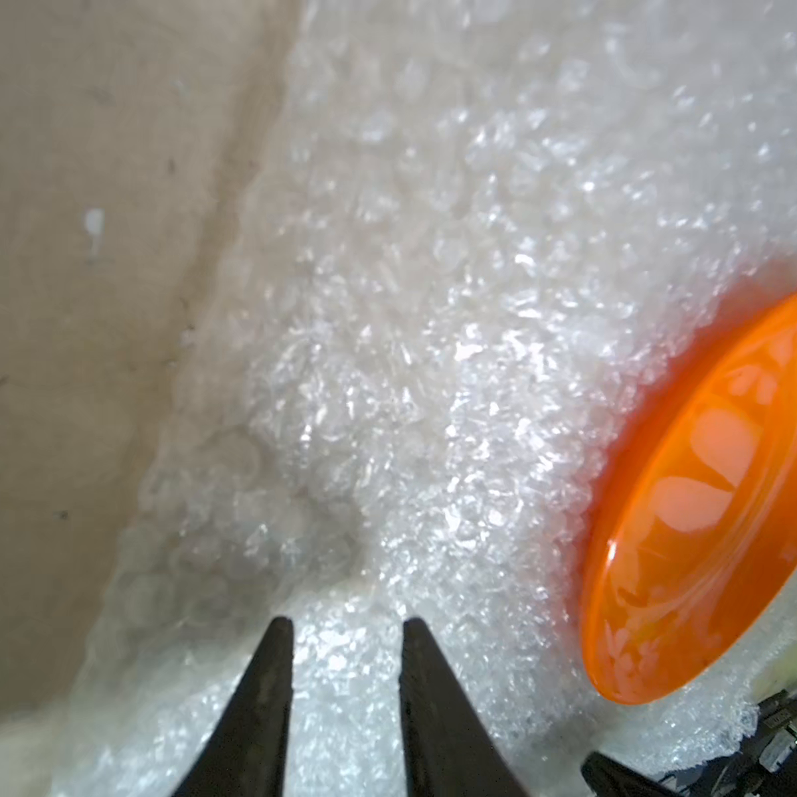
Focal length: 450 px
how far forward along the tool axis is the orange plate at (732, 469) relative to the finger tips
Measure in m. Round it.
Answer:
0.08 m
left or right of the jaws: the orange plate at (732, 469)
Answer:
Right
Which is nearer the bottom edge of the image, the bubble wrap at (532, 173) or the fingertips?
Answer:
The fingertips
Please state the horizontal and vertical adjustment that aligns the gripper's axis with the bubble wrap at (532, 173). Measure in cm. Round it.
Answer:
4 cm to the right / 8 cm up
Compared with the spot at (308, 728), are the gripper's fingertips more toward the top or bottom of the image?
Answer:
Top
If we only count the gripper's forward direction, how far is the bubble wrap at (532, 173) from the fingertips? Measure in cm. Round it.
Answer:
4 cm
